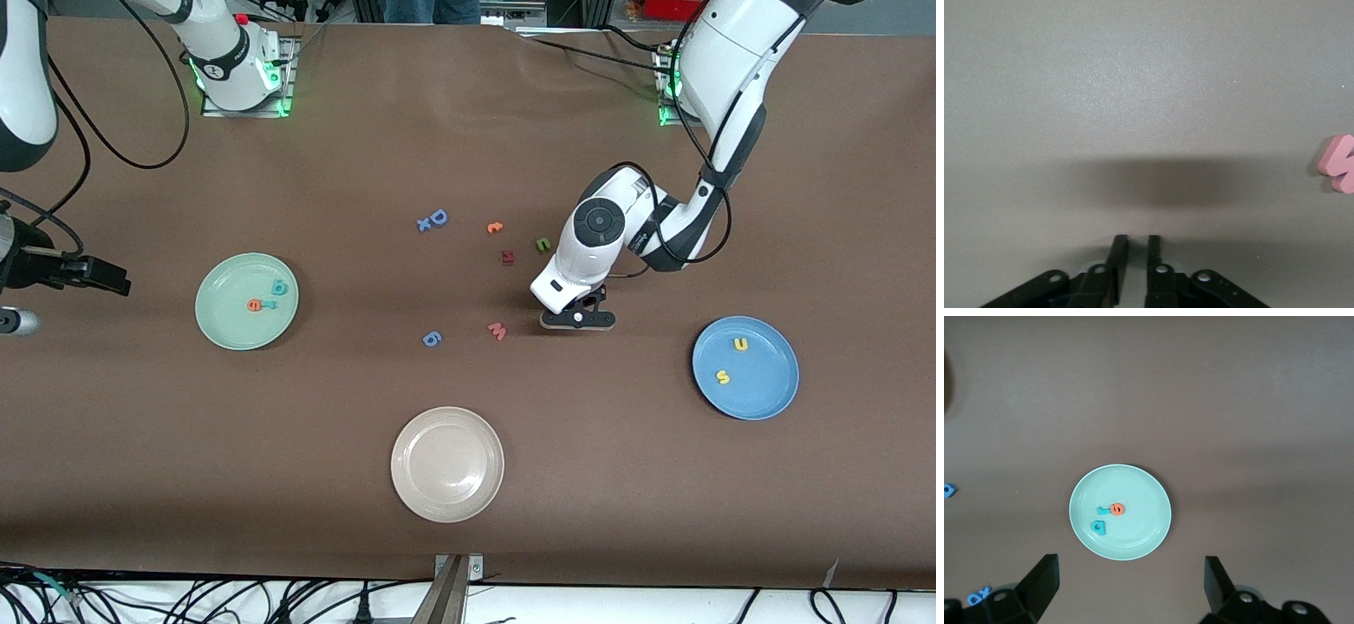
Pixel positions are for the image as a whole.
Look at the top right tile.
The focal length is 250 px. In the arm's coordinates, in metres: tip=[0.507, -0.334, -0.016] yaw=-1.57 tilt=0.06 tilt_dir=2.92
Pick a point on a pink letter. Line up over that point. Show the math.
Pink letter: at (1338, 164)
Going straight down, the gripper lands at: (1135, 250)
Error right in the image ≈ 0.119 m
Error up in the image ≈ 0.058 m
Image right, in the arm's axes = (cos(yaw), sin(yaw)) = (cos(-1.57), sin(-1.57)) = (0.001, -1.000)
Image up, in the arm's axes = (-sin(yaw), cos(yaw)) = (1.000, 0.001)
Move = error right · image right + error up · image up = 0.119 · (0.001, -1.000) + 0.058 · (1.000, 0.001) = (0.058, -0.119) m
Target = tip + move = (0.507, -0.334) + (0.058, -0.119) = (0.565, -0.453) m
Distance to move = √(0.058² + (-0.119)²) = 0.132 m
Already lined up (within 0.02 m)? 0.132 ≥ 0.02, so no
